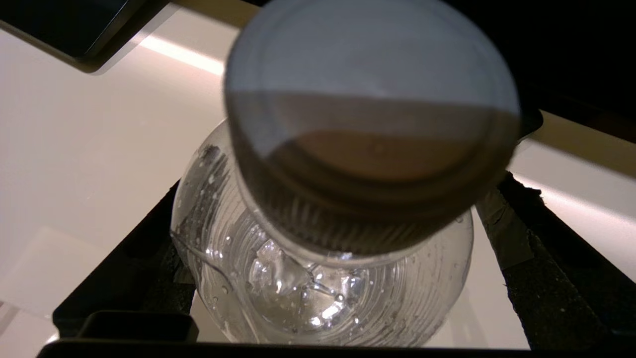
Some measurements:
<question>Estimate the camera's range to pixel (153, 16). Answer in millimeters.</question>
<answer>approx. 251 mm</answer>
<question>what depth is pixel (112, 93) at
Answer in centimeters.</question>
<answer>approx. 24.5 cm</answer>
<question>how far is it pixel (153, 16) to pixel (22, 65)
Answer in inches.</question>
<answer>approx. 4.1 in</answer>
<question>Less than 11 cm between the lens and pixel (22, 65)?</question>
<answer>no</answer>
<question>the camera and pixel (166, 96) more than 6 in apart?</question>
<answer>yes</answer>
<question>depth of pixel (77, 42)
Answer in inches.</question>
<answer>approx. 9.1 in</answer>
